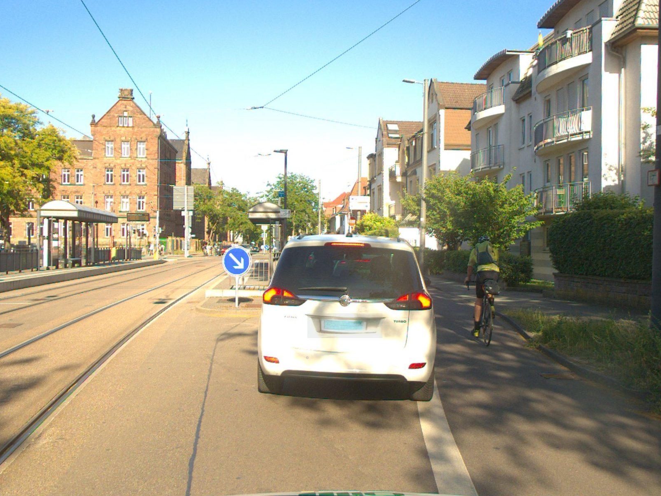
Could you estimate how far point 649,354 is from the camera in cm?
787

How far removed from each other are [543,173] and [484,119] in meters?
8.05

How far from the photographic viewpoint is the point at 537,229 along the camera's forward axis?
103ft

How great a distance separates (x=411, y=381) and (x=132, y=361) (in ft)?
13.3

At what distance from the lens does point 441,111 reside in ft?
164

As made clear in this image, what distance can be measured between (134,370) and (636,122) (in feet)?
70.8

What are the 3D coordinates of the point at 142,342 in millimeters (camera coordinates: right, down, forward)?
(-2984, 1423, 10532)

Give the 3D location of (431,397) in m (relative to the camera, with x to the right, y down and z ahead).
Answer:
(1.02, 1.43, 6.74)

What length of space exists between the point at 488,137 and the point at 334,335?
34.2 meters

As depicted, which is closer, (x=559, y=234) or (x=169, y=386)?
(x=169, y=386)

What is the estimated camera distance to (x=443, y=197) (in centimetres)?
3030

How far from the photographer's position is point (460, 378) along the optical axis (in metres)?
8.15

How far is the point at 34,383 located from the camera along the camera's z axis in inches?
291

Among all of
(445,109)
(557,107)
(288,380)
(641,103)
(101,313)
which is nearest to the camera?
(288,380)

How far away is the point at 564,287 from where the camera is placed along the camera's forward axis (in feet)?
62.2

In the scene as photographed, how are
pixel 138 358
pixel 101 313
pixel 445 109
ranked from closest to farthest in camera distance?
pixel 138 358 < pixel 101 313 < pixel 445 109

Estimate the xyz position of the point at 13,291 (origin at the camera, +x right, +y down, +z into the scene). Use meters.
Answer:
(-10.08, 1.32, 20.98)

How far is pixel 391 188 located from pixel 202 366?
2351 inches

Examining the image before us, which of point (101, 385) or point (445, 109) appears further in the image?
point (445, 109)

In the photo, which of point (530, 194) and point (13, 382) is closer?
point (13, 382)

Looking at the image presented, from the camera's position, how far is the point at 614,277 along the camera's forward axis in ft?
53.3

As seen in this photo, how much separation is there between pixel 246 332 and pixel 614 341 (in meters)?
6.00

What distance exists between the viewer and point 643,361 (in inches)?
312
